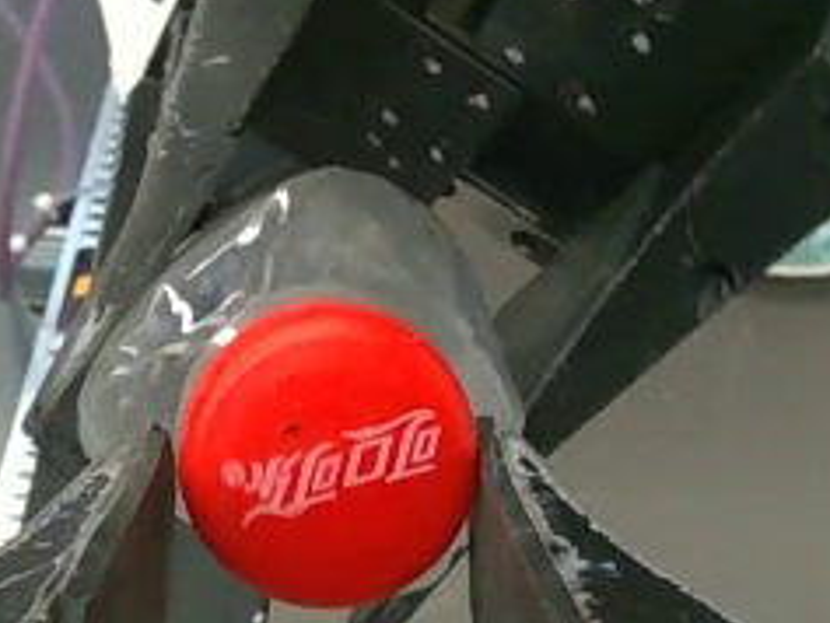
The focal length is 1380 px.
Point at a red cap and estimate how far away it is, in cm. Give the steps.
Location: (330, 446)
Edges: (224, 350), (437, 562)
Apparent size = √((437 - 224)² + (562 - 350)²) = 301 px
Real size ≈ 3.0 cm
Depth = focal length · real size / apparent size = 1380 · 3.0 / 301 = 13.8 cm
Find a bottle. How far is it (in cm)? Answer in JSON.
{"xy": [313, 358], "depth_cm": 13.3}
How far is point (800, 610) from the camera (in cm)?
60.3
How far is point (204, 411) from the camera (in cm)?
13.5
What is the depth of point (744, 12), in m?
0.207
